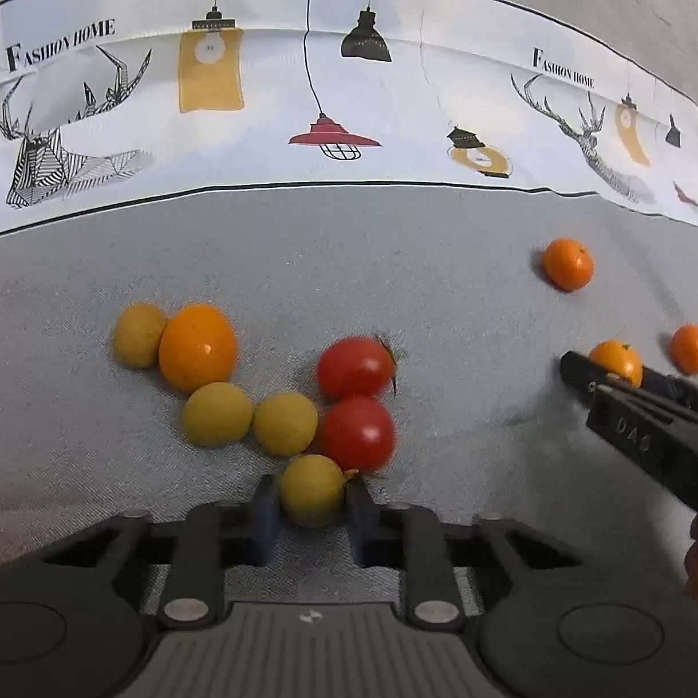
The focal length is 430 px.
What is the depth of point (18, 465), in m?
0.159
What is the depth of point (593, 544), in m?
0.165
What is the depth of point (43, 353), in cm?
19.1
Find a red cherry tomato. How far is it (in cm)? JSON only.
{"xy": [358, 430], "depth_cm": 16.3}
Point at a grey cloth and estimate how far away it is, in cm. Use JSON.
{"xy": [5, 414], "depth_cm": 17.0}
